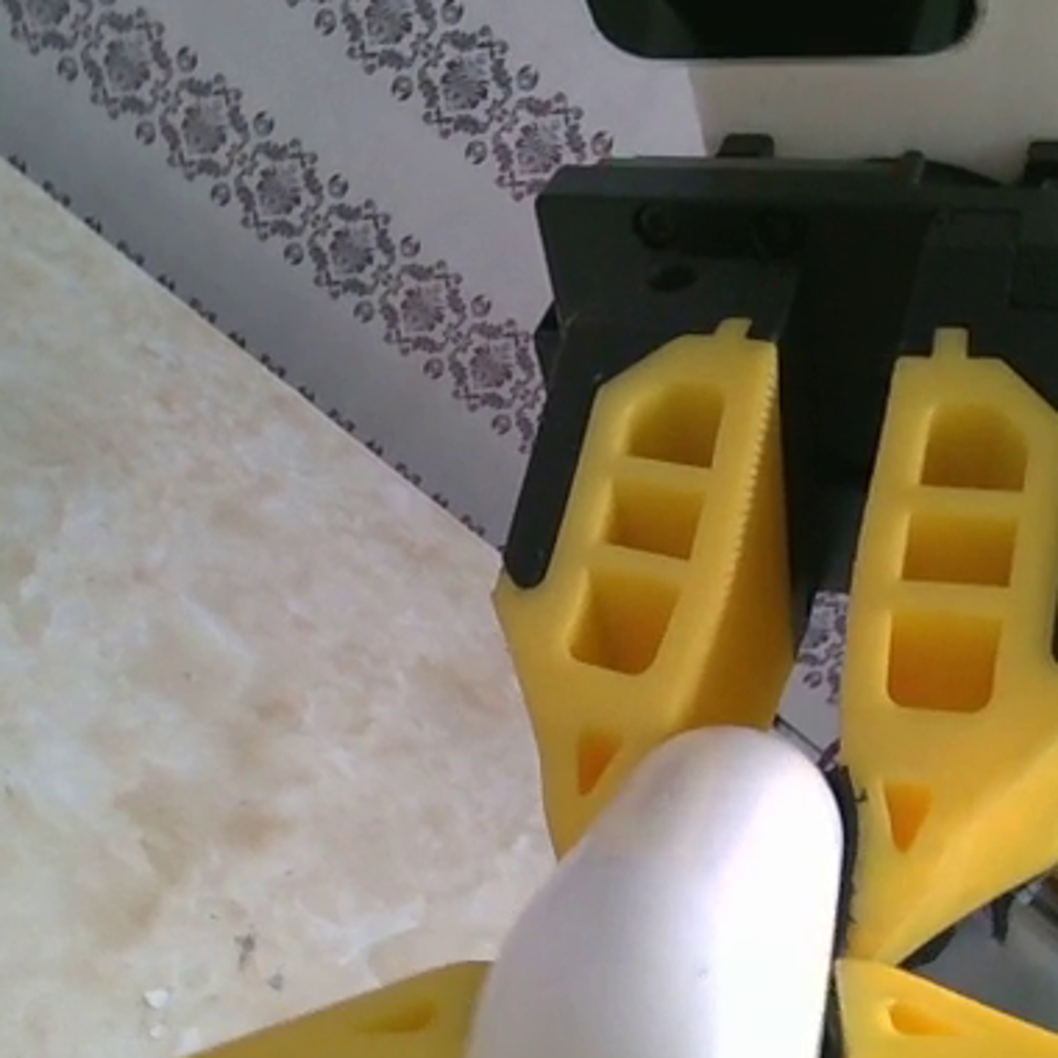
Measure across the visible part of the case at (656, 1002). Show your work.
True span ≈ 2.2 cm
Edges: (489, 979), (823, 1026)
Span in pixels = √((823 − 489)² + (1026 − 979)²) = 337 px
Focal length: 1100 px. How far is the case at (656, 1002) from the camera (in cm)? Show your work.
Depth = focal length × true span / span in pixels = 1100 × 2.2 / 337 = 7.2 cm
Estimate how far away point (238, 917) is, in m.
0.389
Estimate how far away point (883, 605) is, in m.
0.110
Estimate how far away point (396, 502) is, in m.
0.683
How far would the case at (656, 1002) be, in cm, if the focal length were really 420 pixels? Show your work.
Depth = focal length × true span / span in pixels = 420 × 2.2 / 337 = 2.7 cm
